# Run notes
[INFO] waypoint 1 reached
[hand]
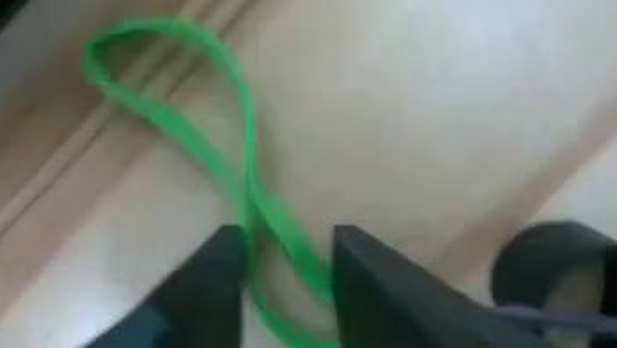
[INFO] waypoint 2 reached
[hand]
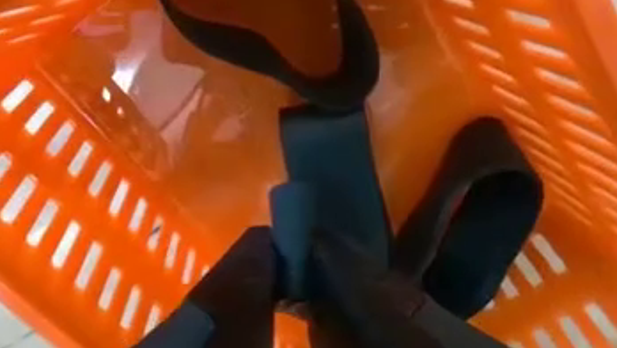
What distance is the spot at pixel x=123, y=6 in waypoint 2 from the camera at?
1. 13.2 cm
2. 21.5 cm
1
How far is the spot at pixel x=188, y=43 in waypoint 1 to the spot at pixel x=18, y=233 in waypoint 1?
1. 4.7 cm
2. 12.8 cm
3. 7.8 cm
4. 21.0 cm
1
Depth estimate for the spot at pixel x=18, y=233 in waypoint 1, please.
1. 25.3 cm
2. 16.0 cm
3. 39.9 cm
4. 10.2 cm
4
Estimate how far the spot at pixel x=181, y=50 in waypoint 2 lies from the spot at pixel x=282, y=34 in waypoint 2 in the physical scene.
2.5 cm
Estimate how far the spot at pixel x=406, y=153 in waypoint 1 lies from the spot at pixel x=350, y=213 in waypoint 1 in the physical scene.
1.5 cm
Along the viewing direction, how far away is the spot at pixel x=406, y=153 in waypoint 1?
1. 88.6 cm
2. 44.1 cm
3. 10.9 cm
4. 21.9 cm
3
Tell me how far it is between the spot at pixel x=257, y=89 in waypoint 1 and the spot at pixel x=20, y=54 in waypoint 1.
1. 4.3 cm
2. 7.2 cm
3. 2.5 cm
1
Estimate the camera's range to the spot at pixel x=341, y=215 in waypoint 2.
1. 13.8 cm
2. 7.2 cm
1
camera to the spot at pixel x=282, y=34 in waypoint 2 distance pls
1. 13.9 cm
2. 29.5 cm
1
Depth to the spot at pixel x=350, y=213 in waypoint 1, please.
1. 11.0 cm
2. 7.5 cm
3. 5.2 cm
1
